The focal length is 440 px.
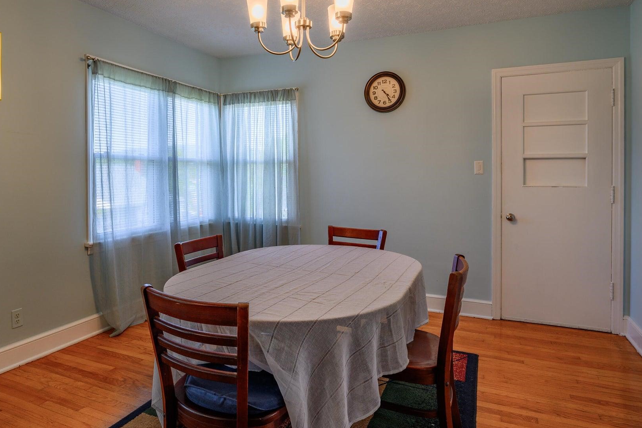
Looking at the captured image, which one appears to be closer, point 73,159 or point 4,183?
point 4,183

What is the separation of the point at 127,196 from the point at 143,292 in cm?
220

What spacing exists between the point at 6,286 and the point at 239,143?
8.10ft

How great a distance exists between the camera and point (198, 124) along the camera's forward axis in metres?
4.17

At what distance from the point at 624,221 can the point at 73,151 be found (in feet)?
13.2

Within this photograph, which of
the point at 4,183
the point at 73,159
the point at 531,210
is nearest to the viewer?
the point at 4,183

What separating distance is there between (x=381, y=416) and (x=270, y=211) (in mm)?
2431

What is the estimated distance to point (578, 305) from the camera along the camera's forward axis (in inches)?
146

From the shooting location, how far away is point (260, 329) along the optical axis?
57.9 inches

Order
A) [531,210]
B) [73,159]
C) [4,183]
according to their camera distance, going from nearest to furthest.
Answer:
[4,183] → [73,159] → [531,210]

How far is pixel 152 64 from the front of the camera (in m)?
3.65

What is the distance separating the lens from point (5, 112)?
8.17 feet

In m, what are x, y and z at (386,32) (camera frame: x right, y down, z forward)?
(0.56, -1.58, 3.87)

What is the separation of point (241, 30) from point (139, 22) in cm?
84

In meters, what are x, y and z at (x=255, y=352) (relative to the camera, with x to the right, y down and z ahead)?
(-0.22, 0.46, 1.49)

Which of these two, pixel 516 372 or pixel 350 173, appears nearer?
pixel 516 372

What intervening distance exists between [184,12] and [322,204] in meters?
2.10

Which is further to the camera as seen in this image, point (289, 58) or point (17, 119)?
point (289, 58)

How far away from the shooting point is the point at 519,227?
3778 millimetres

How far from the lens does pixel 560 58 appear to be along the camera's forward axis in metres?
3.61

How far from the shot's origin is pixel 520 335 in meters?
3.53

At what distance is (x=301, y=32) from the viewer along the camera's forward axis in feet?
7.00

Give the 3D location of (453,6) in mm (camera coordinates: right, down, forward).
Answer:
(965, -1537, 3324)
